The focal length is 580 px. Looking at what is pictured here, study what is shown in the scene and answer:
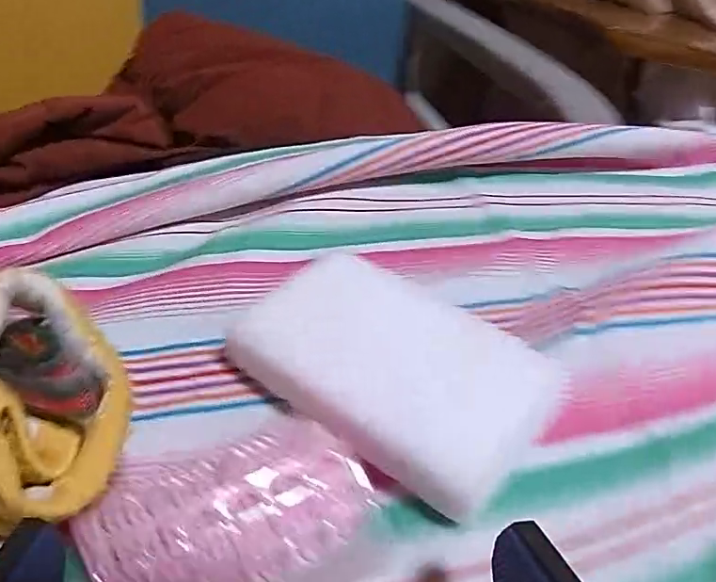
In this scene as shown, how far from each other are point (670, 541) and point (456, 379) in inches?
3.30

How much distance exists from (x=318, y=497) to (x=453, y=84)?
2.892ft

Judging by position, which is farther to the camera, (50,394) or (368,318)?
(368,318)

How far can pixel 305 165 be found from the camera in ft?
0.86

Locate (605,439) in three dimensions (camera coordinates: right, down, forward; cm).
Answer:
(8.1, 4.5, 17.1)

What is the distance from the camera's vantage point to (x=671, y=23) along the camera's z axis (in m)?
0.81

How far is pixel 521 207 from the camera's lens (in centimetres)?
27.6

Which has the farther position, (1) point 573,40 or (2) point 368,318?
(1) point 573,40

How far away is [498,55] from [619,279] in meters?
0.42

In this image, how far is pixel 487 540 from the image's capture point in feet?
0.47

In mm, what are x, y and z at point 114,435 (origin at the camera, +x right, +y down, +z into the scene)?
(-53, 31, 116)

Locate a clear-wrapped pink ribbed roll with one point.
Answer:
(228, 565)

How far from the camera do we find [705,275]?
0.809 feet

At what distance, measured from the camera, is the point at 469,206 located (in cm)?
27.1

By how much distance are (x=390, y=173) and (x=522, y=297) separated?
9.1 centimetres

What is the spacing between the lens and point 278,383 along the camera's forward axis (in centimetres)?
17.1

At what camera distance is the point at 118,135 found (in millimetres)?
272

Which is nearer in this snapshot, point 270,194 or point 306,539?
point 306,539
